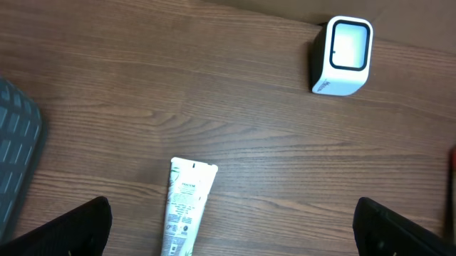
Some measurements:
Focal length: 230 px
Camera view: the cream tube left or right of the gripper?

It's left for the cream tube.

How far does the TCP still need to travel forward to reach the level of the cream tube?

Approx. 9.0 inches.

